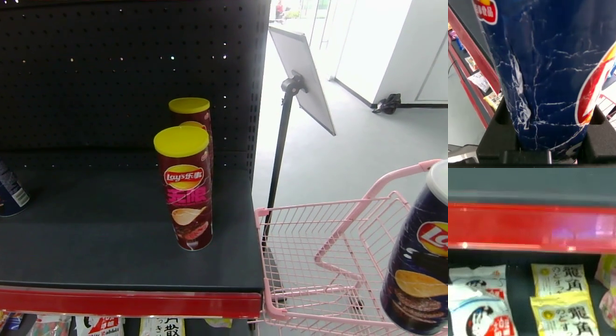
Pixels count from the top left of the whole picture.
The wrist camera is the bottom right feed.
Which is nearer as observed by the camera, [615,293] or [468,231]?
[468,231]

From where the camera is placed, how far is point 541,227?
21.4cm

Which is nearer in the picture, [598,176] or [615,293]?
[598,176]

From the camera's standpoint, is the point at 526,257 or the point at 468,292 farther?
the point at 526,257

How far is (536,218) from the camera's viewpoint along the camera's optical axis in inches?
8.32

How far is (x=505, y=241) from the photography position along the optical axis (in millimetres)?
215

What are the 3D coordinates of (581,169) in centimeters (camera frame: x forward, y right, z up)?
(24.7, 4.1, 7.1)

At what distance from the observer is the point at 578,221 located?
21.4 cm

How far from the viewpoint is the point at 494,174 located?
0.232 metres

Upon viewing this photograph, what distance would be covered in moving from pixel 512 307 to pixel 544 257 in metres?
0.134

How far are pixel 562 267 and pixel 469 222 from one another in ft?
1.384

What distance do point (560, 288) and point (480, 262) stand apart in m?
0.182

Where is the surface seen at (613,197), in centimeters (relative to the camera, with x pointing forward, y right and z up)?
(21.7, 6.0, 4.0)

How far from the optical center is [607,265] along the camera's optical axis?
0.576 meters

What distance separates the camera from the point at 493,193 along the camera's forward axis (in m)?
0.211

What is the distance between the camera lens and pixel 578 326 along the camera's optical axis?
0.519 m

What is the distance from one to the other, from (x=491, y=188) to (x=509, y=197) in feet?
0.054
